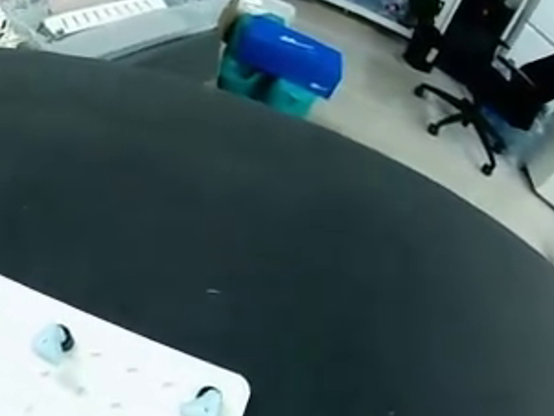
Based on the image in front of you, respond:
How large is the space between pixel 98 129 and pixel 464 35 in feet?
9.630

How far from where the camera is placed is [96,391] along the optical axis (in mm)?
156

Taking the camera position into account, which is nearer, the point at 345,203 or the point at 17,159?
the point at 17,159

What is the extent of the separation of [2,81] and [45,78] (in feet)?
0.143

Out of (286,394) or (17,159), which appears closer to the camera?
(286,394)

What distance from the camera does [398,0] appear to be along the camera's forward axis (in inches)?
99.17

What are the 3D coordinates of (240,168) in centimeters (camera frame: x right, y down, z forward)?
(-2.7, -3.0, 29.0)

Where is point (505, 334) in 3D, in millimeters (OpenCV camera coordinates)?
(205, 92, 285)

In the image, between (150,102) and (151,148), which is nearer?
(151,148)

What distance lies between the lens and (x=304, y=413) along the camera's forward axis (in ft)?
0.630

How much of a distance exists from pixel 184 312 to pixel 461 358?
8.02 inches

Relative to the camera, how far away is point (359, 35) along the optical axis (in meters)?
2.630

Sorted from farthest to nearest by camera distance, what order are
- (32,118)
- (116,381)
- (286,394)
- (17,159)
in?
(32,118) > (17,159) > (286,394) > (116,381)

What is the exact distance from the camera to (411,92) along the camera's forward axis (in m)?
2.278

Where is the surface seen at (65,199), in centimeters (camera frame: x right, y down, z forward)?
(-13.6, -1.0, 22.8)

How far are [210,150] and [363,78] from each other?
6.892 feet

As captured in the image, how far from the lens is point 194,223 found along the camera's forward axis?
0.246 meters

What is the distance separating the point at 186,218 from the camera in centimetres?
24.7

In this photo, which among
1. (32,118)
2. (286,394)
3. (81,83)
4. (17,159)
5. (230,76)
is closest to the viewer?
(286,394)

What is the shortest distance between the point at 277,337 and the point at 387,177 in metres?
0.192

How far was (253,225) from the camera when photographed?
260 millimetres

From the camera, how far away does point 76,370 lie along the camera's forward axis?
6.24 inches

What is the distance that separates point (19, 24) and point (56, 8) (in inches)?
10.12
